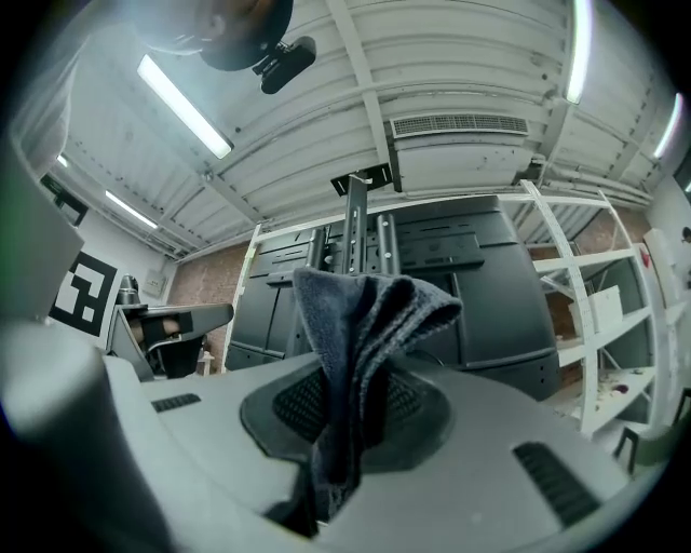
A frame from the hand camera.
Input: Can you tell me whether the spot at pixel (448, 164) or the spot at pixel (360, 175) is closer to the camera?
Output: the spot at pixel (360, 175)
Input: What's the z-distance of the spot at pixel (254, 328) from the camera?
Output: 58 centimetres
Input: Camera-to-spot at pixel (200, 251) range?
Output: 290 centimetres
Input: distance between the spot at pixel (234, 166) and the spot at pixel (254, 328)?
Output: 207 centimetres
